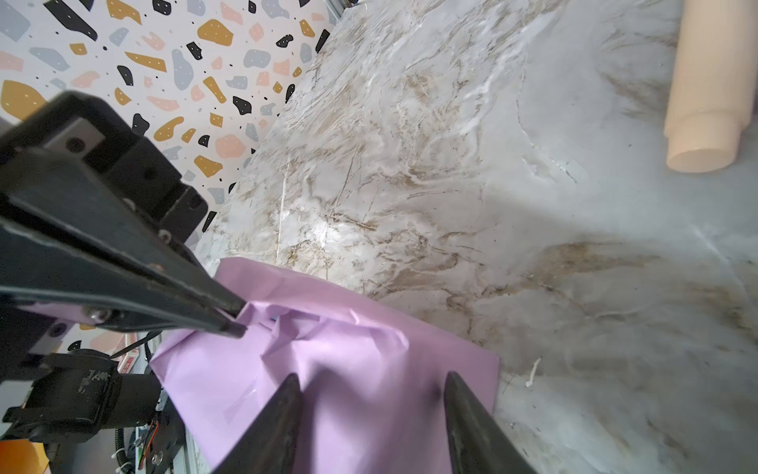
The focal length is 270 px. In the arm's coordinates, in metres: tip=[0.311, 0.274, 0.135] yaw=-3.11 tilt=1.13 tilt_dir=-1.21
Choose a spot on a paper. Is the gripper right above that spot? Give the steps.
Paper: at (328, 352)
Spot straight below the gripper: (370, 386)
Error right in the image ≈ -0.009 m
Error up in the image ≈ 0.009 m
Image right, in the arm's axes = (cos(yaw), sin(yaw)) = (cos(-3.11), sin(-3.11)) = (-1.000, -0.032)
Image up, in the arm's axes = (-sin(yaw), cos(yaw)) = (0.032, -1.000)
Move = error right × image right + error up × image up = -0.009 × (-1.000, -0.032) + 0.009 × (0.032, -1.000) = (0.009, -0.009) m
Target = tip + move = (0.311, 0.274) + (0.009, -0.009) = (0.320, 0.265) m
Length of the move = √(0.009² + (-0.009)²) = 0.013 m
Lined up (within 0.02 m)? 0.013 < 0.02, so yes
